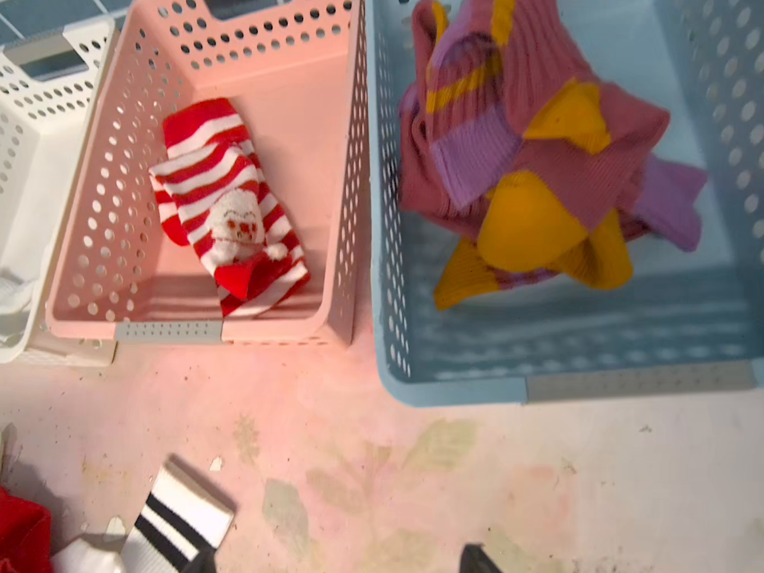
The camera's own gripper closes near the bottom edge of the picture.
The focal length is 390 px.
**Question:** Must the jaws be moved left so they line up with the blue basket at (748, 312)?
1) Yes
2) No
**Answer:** 2

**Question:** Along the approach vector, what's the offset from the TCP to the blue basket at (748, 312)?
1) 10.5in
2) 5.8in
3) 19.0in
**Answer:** 2

